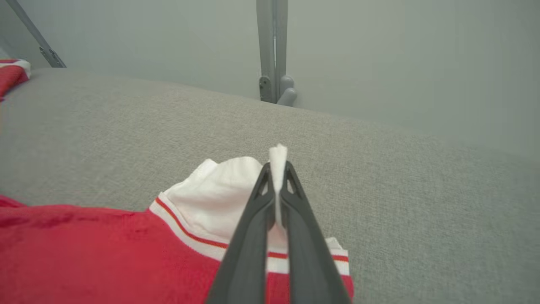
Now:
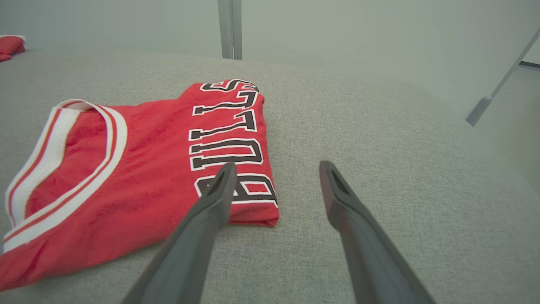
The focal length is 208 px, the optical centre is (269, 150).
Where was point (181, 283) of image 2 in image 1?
on the gripper
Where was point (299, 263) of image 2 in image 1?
out of view
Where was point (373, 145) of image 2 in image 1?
out of view
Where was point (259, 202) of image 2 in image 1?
out of view
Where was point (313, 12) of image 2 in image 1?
[397, 14]
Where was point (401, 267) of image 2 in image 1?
on the gripper
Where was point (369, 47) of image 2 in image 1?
[483, 72]
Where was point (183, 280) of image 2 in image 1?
on the gripper
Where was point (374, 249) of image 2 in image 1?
on the gripper
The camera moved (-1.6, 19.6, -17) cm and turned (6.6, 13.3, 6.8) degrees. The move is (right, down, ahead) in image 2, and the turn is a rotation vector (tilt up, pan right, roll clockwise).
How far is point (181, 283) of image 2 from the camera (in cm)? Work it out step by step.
Same point in image 1: it moves with the camera, so can't triangulate
Depth: about 5.4 cm
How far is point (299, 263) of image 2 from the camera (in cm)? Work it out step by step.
Same point in image 1: out of view, so can't triangulate
Depth: about 15.8 cm
